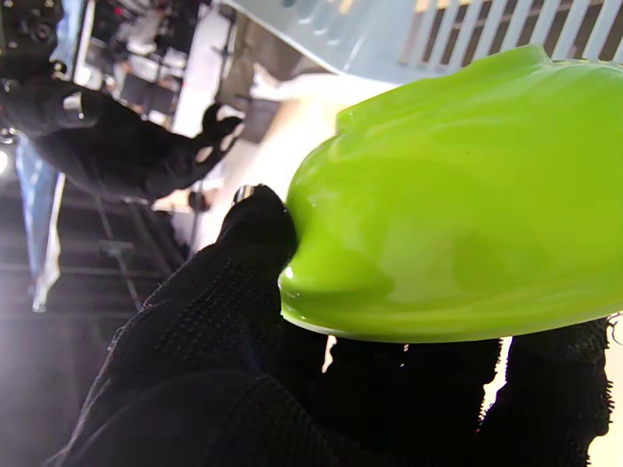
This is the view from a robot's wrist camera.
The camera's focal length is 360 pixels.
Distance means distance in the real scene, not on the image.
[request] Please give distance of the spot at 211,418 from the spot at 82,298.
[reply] approx. 401.7 cm
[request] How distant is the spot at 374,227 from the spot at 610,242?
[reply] approx. 5.3 cm
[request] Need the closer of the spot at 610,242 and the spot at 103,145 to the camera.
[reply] the spot at 610,242
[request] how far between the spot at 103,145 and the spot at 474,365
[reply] approx. 27.4 cm
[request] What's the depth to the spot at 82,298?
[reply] approx. 342.5 cm
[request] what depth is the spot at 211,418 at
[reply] approx. 5.0 cm
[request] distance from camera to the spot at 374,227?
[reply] approx. 9.3 cm
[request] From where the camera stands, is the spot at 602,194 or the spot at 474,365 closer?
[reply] the spot at 602,194
